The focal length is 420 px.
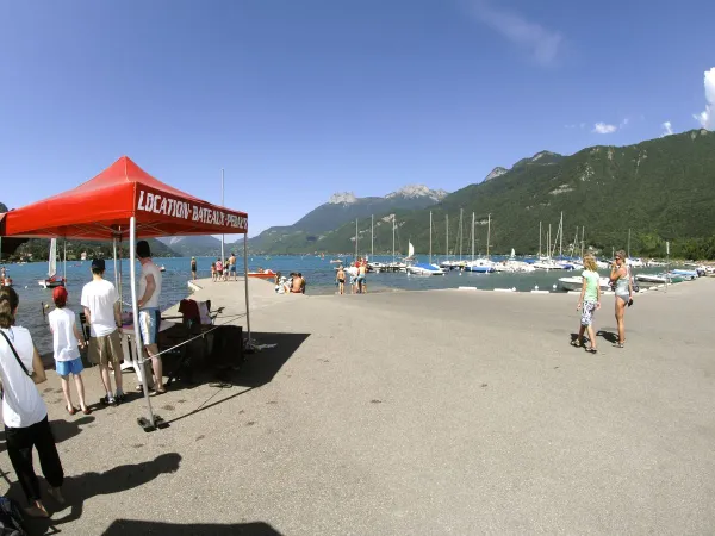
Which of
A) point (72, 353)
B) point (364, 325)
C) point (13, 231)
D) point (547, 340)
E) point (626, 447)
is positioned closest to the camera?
point (626, 447)

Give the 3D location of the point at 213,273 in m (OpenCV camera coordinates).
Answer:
(-10.63, 0.40, 30.73)

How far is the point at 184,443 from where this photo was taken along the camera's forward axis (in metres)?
4.36

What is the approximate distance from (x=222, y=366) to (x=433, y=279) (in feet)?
183

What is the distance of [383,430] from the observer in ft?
15.2

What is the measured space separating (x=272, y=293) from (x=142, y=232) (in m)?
11.6

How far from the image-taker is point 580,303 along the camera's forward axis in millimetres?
8516

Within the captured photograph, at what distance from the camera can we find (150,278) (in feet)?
18.4

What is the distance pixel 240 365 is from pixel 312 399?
6.23 feet

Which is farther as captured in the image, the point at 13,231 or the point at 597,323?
the point at 597,323

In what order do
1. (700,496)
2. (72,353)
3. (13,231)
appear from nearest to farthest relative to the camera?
1. (700,496)
2. (72,353)
3. (13,231)

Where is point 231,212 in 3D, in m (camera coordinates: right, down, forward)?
(-2.28, -1.00, 7.51)

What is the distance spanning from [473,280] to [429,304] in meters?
46.0

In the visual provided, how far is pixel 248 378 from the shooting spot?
6.67 m

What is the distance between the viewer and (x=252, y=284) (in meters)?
24.8

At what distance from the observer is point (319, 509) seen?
322 cm

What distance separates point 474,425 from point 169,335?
4.96 metres

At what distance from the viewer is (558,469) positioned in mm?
3744

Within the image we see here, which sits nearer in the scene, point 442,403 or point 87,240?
point 442,403

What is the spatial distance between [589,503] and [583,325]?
232 inches

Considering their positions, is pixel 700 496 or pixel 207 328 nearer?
pixel 700 496

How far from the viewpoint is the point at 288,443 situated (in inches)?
171

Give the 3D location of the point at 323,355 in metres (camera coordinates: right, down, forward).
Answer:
(-0.66, 1.70, 8.05)
